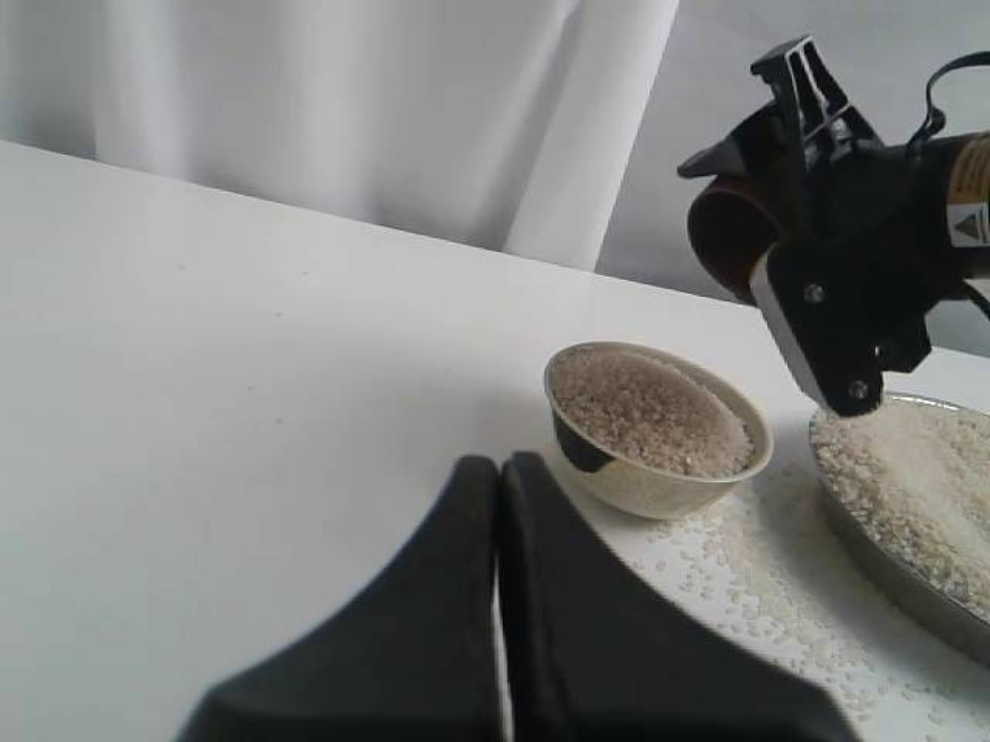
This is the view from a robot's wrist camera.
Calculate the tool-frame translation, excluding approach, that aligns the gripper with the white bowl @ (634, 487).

You'd move 2.7 inches right and 5.1 inches down.

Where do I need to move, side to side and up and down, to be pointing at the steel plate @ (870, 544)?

Jog 7.4 inches right and 6.4 inches down.

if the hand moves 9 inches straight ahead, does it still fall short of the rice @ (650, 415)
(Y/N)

Y

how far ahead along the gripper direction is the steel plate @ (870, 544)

Looks like 8.8 inches.

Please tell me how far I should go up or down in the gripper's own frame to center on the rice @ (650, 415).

It's 4.8 inches down in the gripper's frame.

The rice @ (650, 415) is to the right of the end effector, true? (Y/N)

Y

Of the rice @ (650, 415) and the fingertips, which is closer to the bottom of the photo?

The fingertips are closer to the bottom edge than the rice @ (650, 415).

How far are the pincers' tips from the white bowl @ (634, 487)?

About 10.5 inches.

